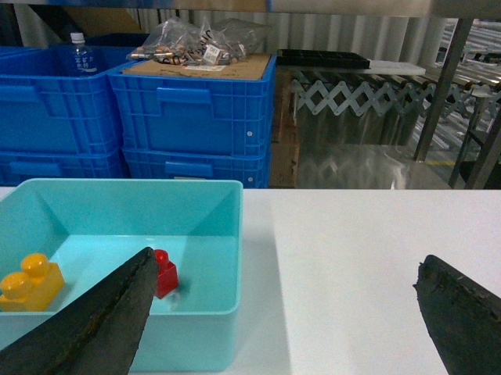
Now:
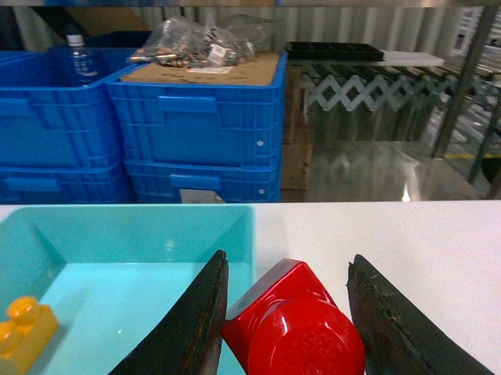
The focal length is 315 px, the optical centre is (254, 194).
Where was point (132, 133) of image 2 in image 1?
[131, 123]
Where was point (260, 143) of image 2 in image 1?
[249, 133]
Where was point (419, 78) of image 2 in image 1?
[403, 86]
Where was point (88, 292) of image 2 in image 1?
[90, 258]
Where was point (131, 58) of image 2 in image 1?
[130, 55]
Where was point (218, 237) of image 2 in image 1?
[209, 210]
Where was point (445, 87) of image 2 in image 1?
[427, 95]
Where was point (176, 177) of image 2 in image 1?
[171, 164]
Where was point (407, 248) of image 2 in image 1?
[381, 228]
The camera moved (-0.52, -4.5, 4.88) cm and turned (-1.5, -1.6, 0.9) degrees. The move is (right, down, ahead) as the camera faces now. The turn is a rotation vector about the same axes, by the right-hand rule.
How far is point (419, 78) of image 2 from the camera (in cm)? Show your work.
In image 1: (403, 86)
Lens distortion: small
With the camera's turn undone = (403, 86) rotated by (1.5, 1.6, -0.9) degrees = (414, 73)
Parallax in x = 414 - 419 = -5 px, too small to triangulate
Estimated depth ≈ 141.1 cm
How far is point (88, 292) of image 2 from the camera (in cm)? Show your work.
In image 1: (90, 258)
Lens distortion: small
With the camera's turn undone = (90, 258) rotated by (1.5, 1.6, -0.9) degrees = (103, 251)
Parallax in y = 251 - 292 = -41 px
Pixels from centre = 251 - 194 = 57 px
Depth = (focal length × move down - pixels from centre × move ahead) / parallax = (315 × (-4.5) - 57 × 4.88) / (-41) = (-1417.5 - 278.16) / (-41) = -1695.66 / (-41) = 41.4 cm
